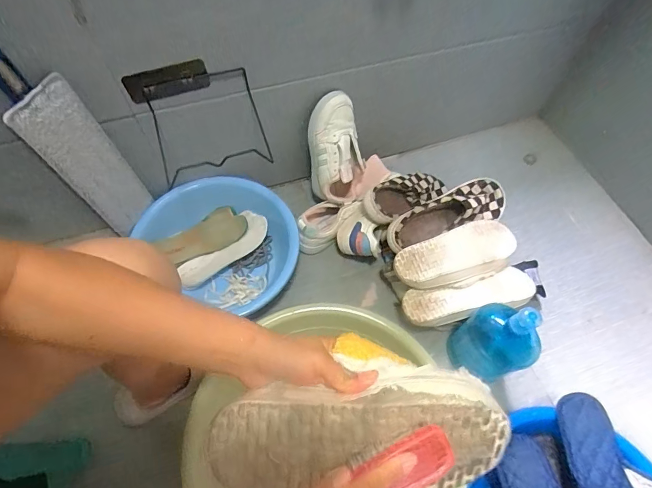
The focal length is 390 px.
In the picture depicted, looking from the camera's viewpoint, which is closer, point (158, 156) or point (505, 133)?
point (158, 156)

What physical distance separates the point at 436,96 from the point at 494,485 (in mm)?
789

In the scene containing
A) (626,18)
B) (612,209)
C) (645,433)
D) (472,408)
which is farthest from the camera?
(612,209)

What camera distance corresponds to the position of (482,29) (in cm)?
78.1

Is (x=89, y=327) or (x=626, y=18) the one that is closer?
(x=89, y=327)

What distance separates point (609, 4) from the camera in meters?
0.80

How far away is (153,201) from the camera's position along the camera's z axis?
0.81 metres

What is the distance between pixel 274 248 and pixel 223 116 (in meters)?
0.30

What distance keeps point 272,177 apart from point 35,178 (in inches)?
18.20

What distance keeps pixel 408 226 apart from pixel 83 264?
2.016 feet

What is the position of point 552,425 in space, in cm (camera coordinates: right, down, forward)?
(37.6, 30.2, 64.3)

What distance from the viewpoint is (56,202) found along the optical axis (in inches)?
28.96

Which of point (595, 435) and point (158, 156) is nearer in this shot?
point (595, 435)

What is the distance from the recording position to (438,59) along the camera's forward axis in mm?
801

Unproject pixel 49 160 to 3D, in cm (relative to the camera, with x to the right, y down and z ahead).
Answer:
(-42.8, -13.0, 60.0)

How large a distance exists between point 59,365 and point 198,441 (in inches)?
9.38

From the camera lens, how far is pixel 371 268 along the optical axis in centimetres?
86.5

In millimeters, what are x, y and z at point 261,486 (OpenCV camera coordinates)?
(-52, 199, 317)

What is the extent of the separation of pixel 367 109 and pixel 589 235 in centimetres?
59.9

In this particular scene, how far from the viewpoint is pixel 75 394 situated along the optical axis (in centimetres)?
66.2

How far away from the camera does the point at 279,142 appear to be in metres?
0.85

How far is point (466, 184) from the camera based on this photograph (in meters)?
0.82

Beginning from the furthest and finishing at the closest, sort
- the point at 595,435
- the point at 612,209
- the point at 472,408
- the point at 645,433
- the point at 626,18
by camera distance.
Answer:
the point at 612,209 > the point at 626,18 > the point at 645,433 > the point at 595,435 > the point at 472,408
